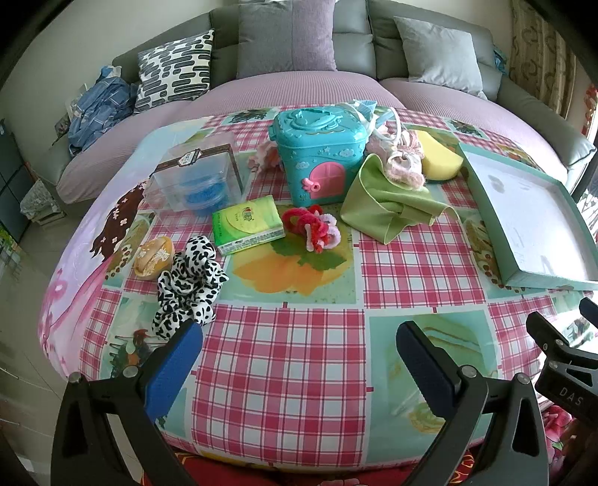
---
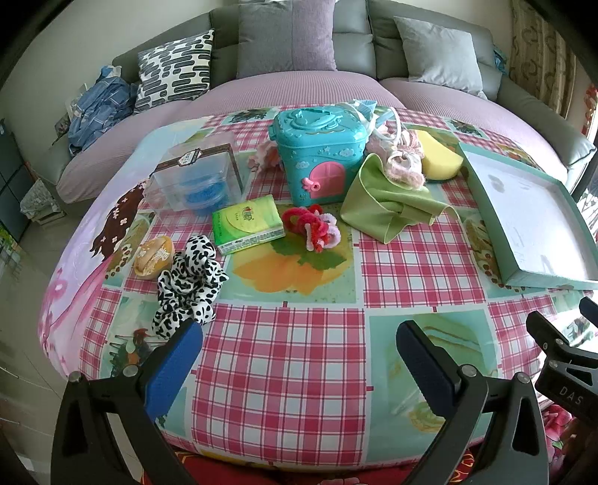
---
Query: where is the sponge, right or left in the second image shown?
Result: right
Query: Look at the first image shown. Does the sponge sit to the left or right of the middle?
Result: right
